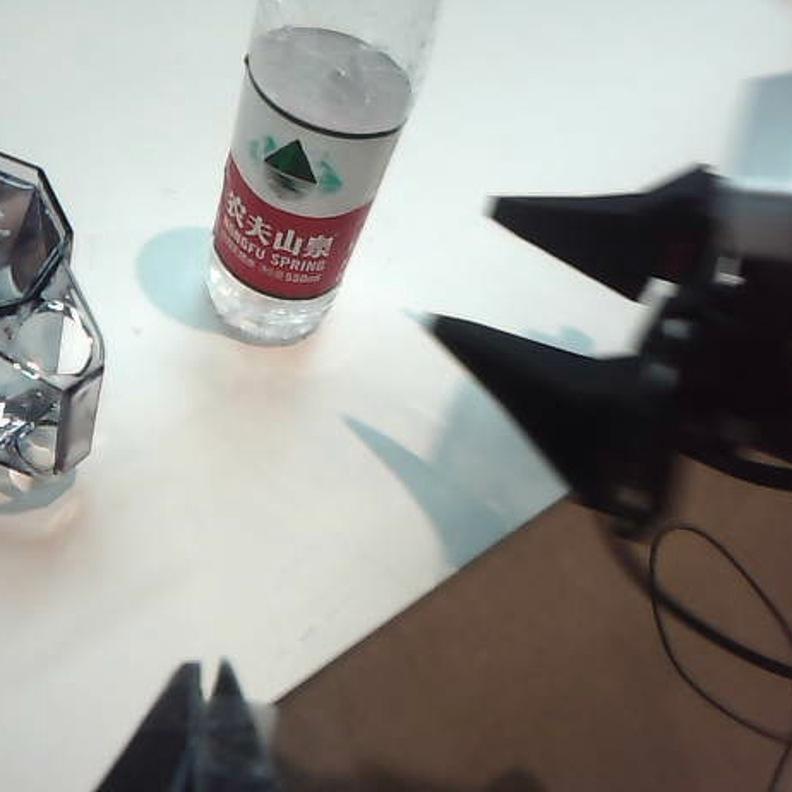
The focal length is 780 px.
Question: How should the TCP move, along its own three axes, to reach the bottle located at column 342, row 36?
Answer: right 0.027 m / up 0.054 m / forward 0.222 m

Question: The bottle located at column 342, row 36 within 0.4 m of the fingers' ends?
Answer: yes

